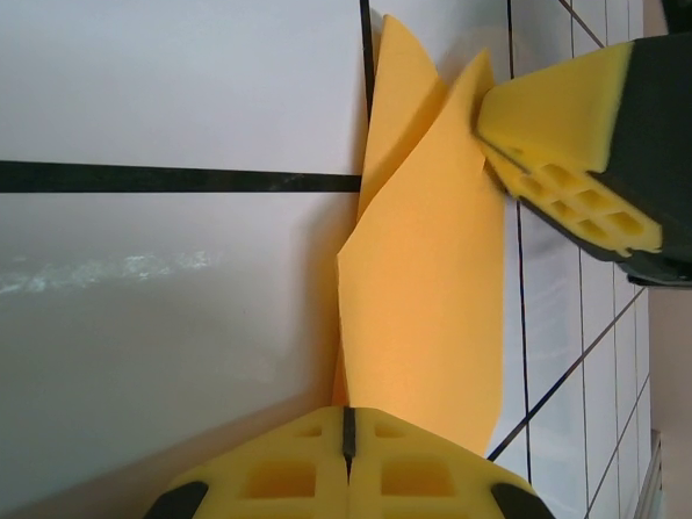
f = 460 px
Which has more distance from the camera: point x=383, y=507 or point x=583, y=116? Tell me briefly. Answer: Farther: point x=583, y=116
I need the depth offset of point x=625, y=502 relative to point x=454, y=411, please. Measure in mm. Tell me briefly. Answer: It's 247 mm farther away.
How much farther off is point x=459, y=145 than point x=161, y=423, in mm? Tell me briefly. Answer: It's 68 mm deeper.
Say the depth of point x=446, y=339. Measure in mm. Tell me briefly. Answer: About 137 mm from the camera.
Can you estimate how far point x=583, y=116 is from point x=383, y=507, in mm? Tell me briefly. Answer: Somewhere around 109 mm.
